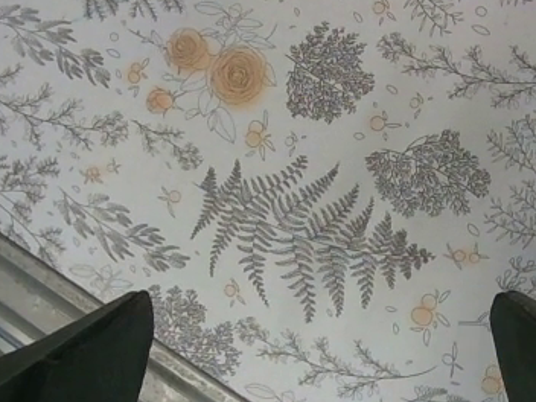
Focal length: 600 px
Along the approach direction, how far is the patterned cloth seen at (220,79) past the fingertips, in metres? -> 0.244 m
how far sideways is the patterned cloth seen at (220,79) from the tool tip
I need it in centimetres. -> left: 7.0 cm
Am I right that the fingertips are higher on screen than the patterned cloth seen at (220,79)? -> no
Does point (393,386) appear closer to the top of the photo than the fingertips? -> no
